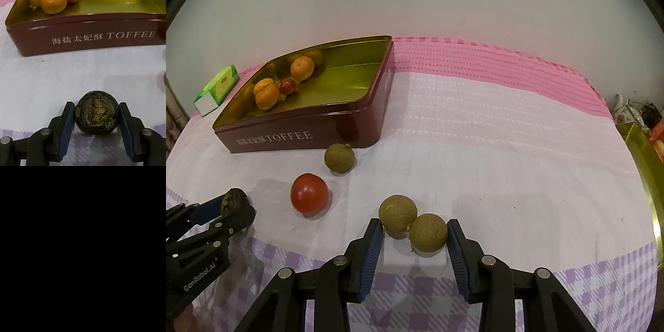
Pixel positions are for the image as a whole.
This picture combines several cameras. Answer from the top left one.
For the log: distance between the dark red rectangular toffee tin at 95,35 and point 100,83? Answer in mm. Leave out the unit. 52
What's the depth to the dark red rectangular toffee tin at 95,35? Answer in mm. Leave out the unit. 141
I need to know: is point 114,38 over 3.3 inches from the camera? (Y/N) Y
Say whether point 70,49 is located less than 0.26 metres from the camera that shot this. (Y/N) Y
